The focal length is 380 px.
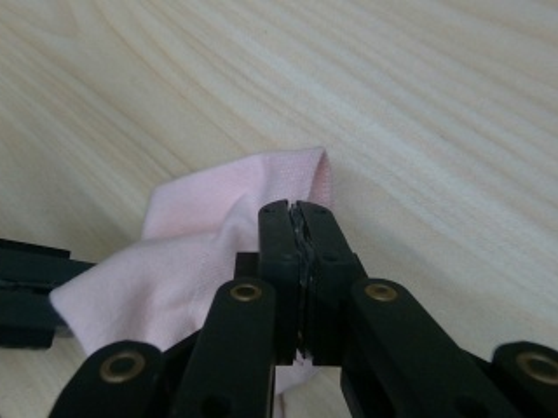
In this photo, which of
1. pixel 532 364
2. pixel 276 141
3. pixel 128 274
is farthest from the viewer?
pixel 276 141

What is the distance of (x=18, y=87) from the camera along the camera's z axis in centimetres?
16.9

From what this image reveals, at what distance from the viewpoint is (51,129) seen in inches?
6.29

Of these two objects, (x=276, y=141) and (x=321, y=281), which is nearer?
(x=321, y=281)

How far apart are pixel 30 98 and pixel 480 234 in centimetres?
19.2

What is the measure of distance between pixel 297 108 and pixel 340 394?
0.329 feet

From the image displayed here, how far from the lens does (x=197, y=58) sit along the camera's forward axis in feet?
0.516

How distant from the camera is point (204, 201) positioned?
11.5 cm

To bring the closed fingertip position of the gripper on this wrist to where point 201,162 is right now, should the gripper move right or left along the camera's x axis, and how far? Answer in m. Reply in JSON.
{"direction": "left", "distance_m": 0.033}

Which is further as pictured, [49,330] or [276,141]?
[276,141]

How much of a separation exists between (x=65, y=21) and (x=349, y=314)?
188mm

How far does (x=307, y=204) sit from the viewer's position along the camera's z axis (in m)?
0.098

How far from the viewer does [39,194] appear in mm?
153

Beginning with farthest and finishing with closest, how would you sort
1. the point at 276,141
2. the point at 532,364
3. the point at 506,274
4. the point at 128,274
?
the point at 276,141
the point at 506,274
the point at 128,274
the point at 532,364

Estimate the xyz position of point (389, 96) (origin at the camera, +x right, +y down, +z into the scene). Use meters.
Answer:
(0.040, -0.041, 0.141)

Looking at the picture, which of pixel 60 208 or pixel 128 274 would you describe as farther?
pixel 60 208

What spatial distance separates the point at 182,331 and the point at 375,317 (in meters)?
0.053

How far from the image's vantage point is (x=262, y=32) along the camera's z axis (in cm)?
15.6

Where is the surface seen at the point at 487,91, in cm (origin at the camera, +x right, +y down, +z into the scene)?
(7.3, -4.1, 13.6)

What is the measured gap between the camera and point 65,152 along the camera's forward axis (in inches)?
6.14

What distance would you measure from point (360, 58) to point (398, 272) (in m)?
0.081

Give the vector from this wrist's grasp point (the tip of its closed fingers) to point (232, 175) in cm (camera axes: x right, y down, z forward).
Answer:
(-1.7, -1.7, 0.0)

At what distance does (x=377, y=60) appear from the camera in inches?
5.70

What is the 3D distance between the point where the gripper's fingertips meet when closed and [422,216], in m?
0.048

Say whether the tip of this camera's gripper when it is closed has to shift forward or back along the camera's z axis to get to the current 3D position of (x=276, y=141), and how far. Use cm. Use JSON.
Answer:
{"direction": "forward", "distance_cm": 3.0}

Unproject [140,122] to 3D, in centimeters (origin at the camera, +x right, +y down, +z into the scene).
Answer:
(-5.7, -3.6, 15.4)
